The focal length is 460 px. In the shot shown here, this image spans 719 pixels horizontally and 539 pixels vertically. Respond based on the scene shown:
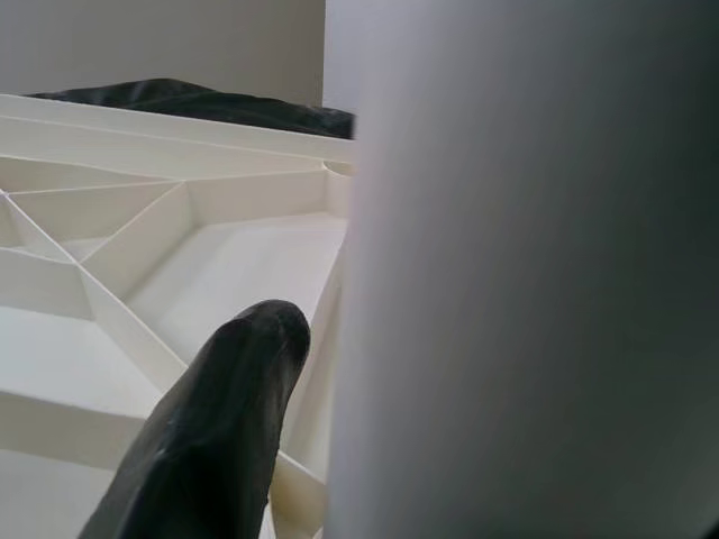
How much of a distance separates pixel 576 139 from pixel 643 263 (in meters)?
0.02

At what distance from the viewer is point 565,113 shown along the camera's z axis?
0.246ft

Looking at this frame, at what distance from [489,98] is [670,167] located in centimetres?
3.3

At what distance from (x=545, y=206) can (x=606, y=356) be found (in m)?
0.03

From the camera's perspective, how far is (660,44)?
6.7 centimetres

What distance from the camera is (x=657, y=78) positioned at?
0.07 m

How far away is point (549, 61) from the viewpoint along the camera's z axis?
76mm

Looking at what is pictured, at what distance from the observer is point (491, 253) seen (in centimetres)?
8.2

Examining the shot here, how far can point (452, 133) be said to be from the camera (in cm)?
9.8

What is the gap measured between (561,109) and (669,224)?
2.5 cm

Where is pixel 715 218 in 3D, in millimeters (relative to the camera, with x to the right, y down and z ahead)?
(56, -7, 71)

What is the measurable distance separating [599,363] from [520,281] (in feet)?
0.08

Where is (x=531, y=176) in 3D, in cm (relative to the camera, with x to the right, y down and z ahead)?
(3.0, -1.5, 7.8)

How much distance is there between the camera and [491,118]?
0.282 ft

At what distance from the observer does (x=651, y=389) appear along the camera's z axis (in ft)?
0.33

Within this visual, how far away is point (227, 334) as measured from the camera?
75 millimetres

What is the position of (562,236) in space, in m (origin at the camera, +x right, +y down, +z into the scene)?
(0.033, -0.004, 0.074)

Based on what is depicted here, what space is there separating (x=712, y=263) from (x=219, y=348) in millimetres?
80
